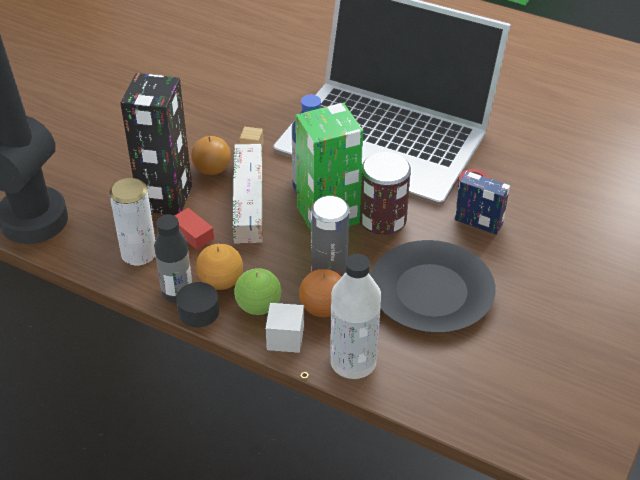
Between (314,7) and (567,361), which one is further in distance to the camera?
(314,7)

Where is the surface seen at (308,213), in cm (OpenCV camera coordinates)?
(-1.8, -4.1, 153.6)

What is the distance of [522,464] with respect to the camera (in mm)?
1254

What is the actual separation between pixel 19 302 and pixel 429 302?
1.55 metres

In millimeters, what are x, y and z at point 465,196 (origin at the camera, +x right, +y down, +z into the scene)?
(221, -66, 1525)

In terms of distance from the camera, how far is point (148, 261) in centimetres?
149.3

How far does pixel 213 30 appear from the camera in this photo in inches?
76.64

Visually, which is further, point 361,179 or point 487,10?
point 487,10

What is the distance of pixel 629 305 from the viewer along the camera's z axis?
1.44 m

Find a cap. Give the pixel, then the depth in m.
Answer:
[197,304], 1.400 m

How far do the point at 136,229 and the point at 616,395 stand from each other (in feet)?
2.30

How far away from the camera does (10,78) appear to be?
136.9 centimetres

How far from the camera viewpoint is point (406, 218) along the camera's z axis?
1.55 meters

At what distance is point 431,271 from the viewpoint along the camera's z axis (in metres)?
1.49

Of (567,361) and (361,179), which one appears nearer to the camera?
(567,361)

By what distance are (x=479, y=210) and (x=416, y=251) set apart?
119 mm

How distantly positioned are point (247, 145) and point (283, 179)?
0.08 meters

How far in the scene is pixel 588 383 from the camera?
1.34m
